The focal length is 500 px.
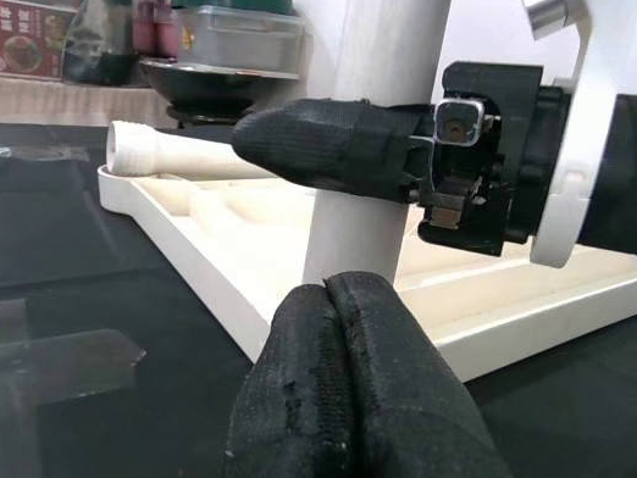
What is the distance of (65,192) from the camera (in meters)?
0.490

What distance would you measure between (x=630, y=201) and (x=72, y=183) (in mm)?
510

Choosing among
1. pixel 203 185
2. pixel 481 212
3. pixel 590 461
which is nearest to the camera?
pixel 481 212

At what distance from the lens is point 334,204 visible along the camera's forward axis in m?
0.179

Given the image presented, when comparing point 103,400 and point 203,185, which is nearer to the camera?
point 103,400

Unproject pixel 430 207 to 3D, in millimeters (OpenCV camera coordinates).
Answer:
(35, -9, 156)

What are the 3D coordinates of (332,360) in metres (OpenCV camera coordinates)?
(0.002, 0.017, 0.068)

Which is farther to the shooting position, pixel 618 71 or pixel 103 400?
pixel 103 400

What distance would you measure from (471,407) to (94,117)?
139.8 cm

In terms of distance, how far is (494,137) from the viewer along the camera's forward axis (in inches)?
5.73

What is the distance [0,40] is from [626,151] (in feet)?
4.472

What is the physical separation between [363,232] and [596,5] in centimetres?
9.4

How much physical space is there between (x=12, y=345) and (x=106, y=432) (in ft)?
0.299

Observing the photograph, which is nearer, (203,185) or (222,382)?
(222,382)

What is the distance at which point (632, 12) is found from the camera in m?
0.127

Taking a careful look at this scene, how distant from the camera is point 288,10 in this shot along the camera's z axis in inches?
46.75

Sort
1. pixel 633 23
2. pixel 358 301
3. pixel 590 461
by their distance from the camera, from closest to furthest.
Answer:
pixel 358 301 < pixel 633 23 < pixel 590 461

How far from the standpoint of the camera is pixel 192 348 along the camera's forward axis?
0.933ft

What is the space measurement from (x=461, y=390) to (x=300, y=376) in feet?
0.070

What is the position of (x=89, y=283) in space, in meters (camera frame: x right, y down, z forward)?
(-0.158, 0.031, 0.335)

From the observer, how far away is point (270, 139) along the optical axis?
6.56 inches

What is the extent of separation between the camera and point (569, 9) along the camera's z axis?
136 mm

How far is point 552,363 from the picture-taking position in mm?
323
